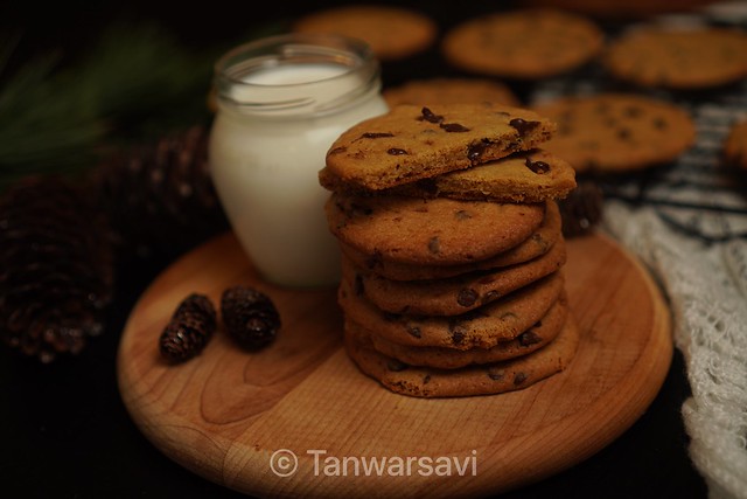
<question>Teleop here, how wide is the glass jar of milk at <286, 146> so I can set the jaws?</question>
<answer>6.2 centimeters</answer>
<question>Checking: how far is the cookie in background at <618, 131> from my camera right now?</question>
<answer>55.7 centimeters</answer>
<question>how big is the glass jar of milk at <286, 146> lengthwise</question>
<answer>8.8 centimeters</answer>
